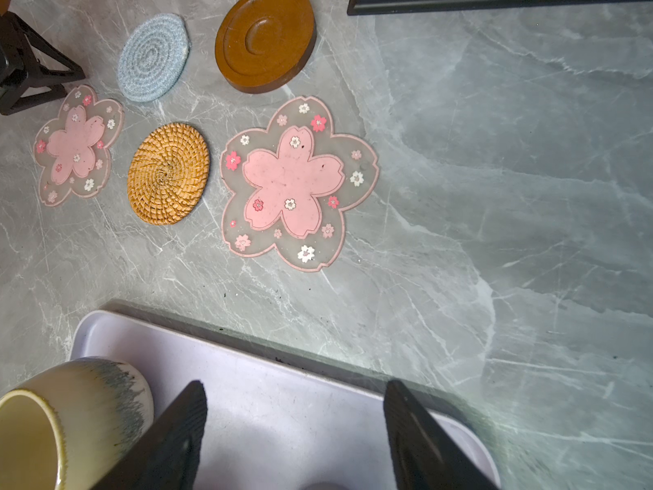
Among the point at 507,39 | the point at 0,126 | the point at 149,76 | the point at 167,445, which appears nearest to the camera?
the point at 167,445

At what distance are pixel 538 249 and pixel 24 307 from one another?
0.531 m

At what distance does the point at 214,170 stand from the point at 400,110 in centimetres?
18.6

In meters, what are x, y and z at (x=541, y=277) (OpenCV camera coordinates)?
(0.147, 0.020, 0.209)

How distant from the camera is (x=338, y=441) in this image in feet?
0.703

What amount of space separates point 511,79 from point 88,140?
0.452m

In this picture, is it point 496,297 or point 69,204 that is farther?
point 69,204

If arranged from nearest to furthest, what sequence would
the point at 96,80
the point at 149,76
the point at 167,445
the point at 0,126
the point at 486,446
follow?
the point at 167,445
the point at 486,446
the point at 149,76
the point at 96,80
the point at 0,126

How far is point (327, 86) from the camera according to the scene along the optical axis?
261 millimetres

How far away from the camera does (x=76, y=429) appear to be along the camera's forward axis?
169mm

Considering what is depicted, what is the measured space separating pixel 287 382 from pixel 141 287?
179 mm

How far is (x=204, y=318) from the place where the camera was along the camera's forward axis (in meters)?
0.251

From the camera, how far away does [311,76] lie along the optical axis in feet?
0.870

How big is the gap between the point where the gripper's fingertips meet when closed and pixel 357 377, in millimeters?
138

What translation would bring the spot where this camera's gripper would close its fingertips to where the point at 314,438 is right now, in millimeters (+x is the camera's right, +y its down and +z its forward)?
(0, 92, 122)

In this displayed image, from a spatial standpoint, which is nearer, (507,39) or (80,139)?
(507,39)

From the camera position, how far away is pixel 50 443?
0.664 feet

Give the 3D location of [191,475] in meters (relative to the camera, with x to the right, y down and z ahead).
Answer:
(-0.042, 0.066, 0.081)

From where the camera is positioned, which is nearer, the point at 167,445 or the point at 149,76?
the point at 167,445

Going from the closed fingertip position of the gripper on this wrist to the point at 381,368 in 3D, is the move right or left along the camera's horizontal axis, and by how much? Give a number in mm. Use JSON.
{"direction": "right", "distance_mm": 51}

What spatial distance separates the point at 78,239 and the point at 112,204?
0.198ft

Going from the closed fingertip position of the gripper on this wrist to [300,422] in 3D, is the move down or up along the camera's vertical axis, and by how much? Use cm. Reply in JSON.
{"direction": "down", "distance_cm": 8.3}

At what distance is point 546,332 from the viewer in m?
0.204

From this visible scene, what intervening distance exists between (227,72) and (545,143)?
286 mm

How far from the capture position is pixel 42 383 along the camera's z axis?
0.175 meters

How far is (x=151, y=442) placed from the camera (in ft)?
0.210

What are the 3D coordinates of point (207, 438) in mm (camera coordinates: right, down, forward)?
(-105, 157, 232)
